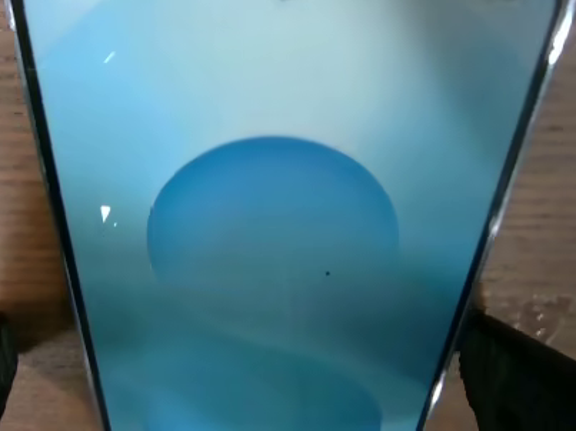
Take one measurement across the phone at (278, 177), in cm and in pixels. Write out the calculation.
Physical size ≈ 7.4 cm
Edges: (45, 177), (510, 177)
Apparent size = 510 − 45 = 465 px
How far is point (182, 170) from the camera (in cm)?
7.2
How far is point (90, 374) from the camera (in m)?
0.097
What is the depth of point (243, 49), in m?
0.064
